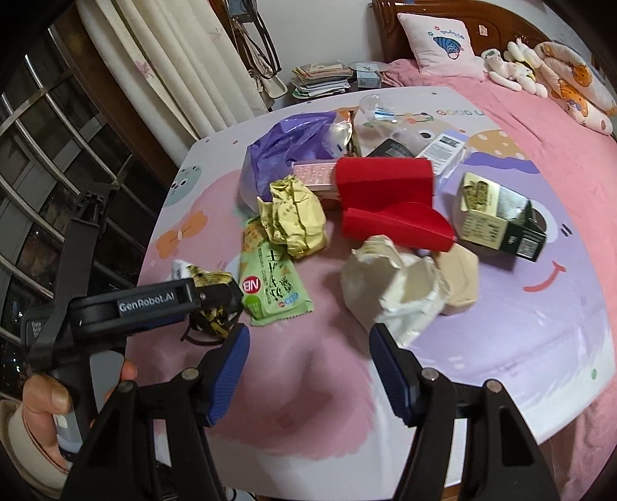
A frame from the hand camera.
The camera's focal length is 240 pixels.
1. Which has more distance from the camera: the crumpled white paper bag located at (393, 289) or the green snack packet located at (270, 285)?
I'd go with the green snack packet.
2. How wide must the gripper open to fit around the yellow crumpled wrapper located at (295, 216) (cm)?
Around 5.8 cm, I'd say.
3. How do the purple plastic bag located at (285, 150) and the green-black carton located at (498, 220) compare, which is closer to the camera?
The green-black carton is in front.
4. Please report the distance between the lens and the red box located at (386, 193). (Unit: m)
It's 0.193 m away.
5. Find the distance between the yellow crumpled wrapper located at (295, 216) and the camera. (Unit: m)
Depth: 0.203 m.
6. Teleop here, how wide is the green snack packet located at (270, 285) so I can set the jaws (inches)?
I'd put it at 2.2 in.
